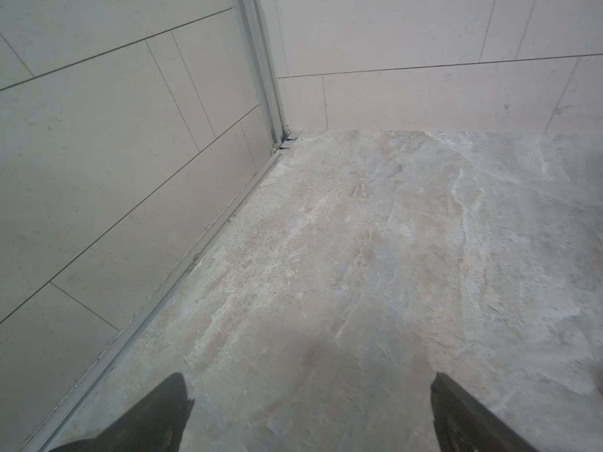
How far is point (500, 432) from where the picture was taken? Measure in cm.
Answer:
approx. 6.0 cm
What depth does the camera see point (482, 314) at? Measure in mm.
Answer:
approx. 168 mm
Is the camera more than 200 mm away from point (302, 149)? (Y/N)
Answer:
Y
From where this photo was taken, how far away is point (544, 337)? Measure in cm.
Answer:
approx. 15.1 cm
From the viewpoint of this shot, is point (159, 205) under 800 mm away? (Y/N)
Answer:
Y
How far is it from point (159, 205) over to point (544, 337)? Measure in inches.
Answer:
approx. 14.4 in
